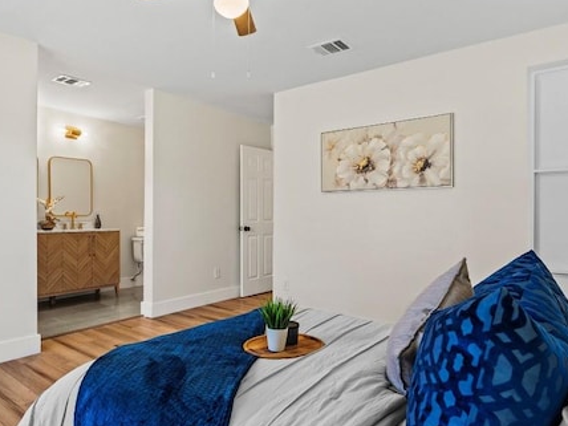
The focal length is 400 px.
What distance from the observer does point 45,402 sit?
4.72 ft

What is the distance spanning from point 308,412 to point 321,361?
0.39 meters

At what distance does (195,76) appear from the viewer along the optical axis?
400 cm

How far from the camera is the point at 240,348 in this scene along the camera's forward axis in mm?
1640

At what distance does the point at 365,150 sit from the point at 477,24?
135 centimetres

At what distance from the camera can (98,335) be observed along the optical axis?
3645 millimetres

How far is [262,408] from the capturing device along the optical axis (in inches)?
46.4

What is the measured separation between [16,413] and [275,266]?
2833 mm

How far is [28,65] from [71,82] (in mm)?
1069

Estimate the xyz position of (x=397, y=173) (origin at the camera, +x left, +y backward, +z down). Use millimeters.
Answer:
(-1042, -3765, -369)

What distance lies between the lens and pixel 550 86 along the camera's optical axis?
3.14m

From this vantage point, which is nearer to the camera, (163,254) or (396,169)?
(396,169)

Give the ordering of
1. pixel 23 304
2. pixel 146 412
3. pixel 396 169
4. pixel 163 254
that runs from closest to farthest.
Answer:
pixel 146 412, pixel 23 304, pixel 396 169, pixel 163 254

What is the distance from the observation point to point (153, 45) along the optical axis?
3.25 metres

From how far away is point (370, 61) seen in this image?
12.2ft

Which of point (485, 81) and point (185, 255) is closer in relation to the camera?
point (485, 81)

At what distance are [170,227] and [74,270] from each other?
1.45m

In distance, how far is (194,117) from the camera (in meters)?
4.88

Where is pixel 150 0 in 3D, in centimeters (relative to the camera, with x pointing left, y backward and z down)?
(88, -257, -140)

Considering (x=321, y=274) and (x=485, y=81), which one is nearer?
(x=485, y=81)

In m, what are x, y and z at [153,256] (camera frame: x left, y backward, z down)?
(1.48, -4.36, 0.49)

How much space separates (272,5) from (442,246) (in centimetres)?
237

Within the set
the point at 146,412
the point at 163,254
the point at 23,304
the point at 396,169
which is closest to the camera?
the point at 146,412
